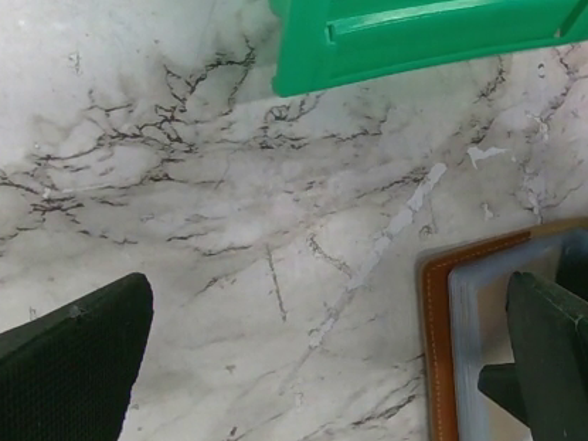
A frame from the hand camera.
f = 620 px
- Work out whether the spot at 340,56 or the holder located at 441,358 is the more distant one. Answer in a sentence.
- Of the spot at 340,56 and the holder located at 441,358, the one sitting further away is the holder located at 441,358.
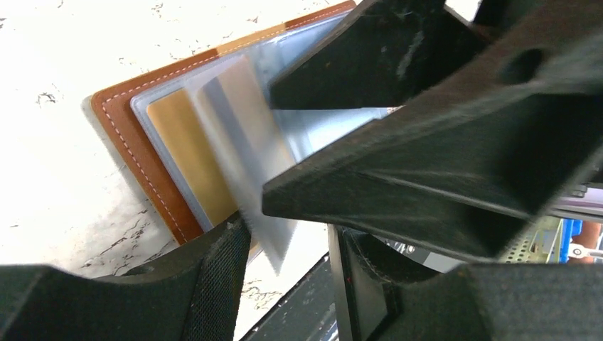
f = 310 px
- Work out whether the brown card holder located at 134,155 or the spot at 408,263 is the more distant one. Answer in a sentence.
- Of the brown card holder located at 134,155 and the spot at 408,263, the one sitting further away is the brown card holder located at 134,155.
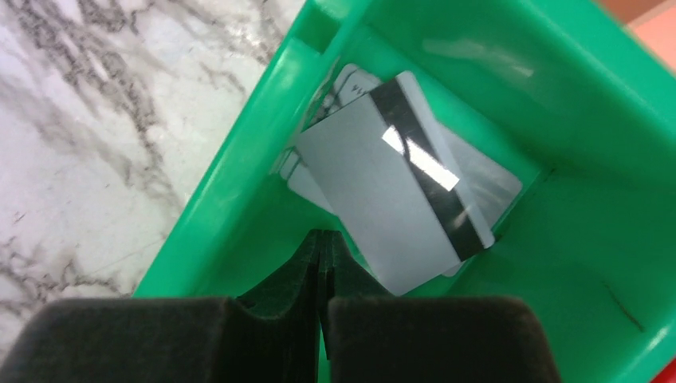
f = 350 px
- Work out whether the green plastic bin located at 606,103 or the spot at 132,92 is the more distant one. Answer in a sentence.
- Of the green plastic bin located at 606,103 and the spot at 132,92, the one sitting further away is the spot at 132,92.
